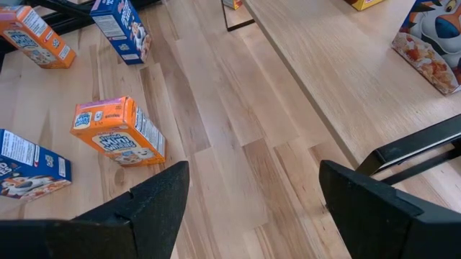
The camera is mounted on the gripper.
The vertical direction in the picture that takes the orange box @ (112,126) to the blue cereal box @ (34,168) is down.
If the robot picked up the blue cereal box @ (34,168), it would carry it to the orange box @ (112,126) by moving it to the right in the frame.
